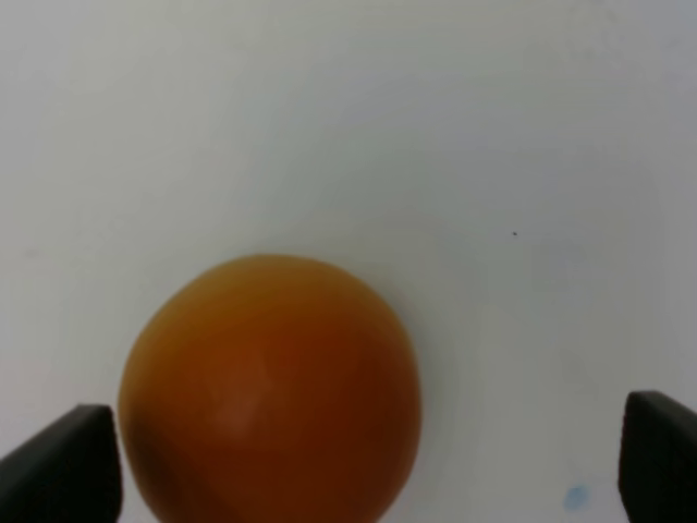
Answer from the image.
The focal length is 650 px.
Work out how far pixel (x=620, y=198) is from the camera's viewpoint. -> 6.8 in.
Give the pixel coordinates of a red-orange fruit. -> (x=270, y=386)
